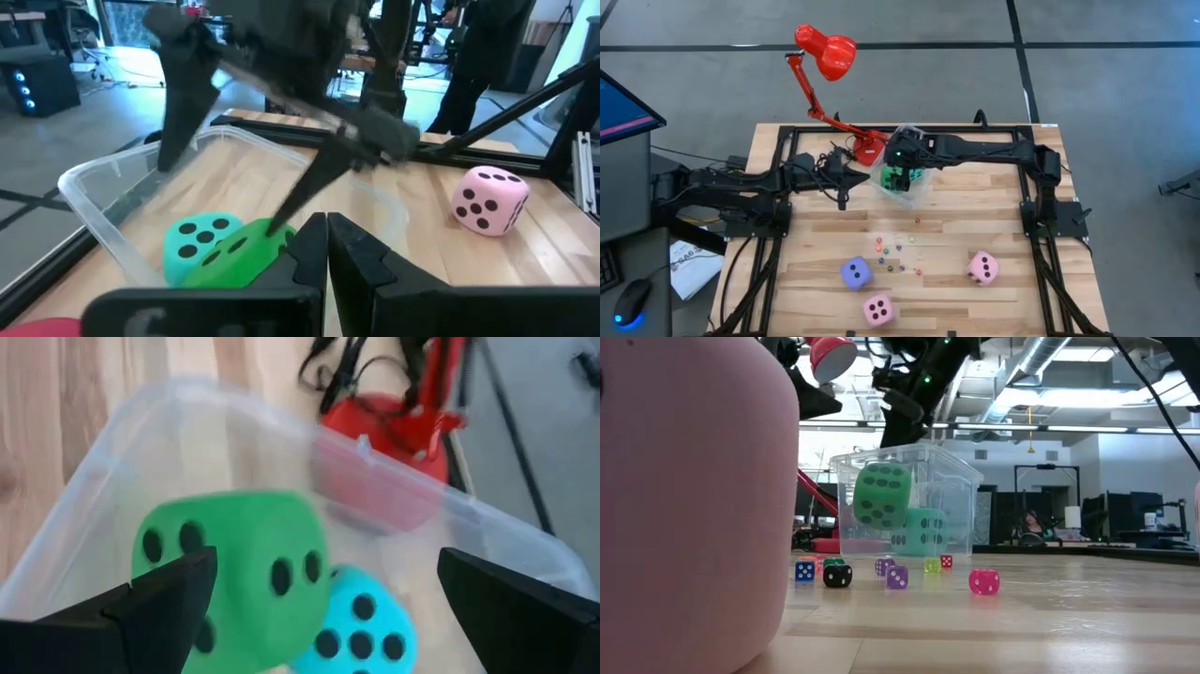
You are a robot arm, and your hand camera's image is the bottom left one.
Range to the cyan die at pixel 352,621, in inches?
around 7.6 in

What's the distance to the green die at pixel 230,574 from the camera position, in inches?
around 4.8 in

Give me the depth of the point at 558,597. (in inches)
around 2.7 in

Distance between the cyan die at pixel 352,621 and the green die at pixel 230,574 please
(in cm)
around 10.4 cm

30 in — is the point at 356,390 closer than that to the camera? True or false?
true

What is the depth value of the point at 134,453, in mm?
around 257 mm

